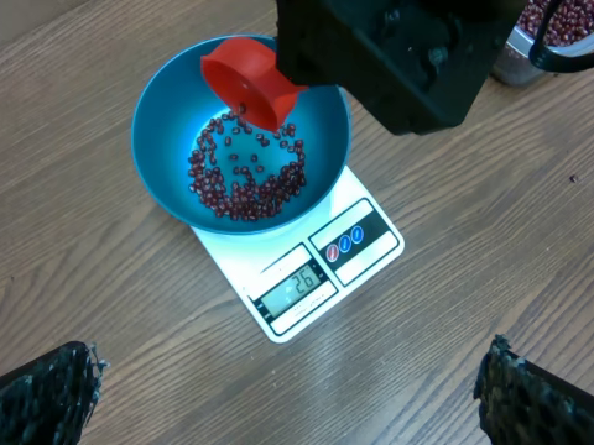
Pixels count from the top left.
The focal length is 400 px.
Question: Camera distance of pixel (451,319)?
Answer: 37.1 cm

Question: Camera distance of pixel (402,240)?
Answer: 37.5 cm

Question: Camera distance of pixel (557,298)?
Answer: 37.9 cm

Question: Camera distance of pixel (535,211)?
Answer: 40.1 cm

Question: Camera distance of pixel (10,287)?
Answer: 36.9 cm

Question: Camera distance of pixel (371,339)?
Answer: 36.5 cm

